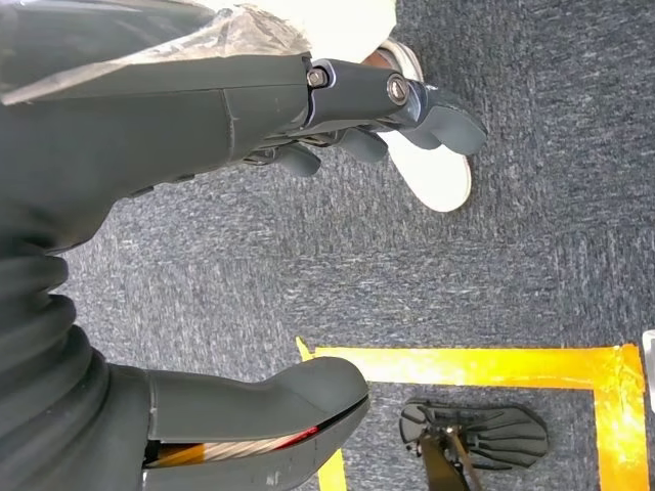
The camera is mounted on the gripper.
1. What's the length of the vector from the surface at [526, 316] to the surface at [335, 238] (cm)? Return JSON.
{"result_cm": 33.6}
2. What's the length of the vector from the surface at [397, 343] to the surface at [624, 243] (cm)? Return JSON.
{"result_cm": 37.1}
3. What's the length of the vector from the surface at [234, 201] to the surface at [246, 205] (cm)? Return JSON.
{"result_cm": 2.9}
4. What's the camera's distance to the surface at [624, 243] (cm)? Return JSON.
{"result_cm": 56.1}
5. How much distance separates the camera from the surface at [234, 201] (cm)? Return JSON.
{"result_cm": 88.2}
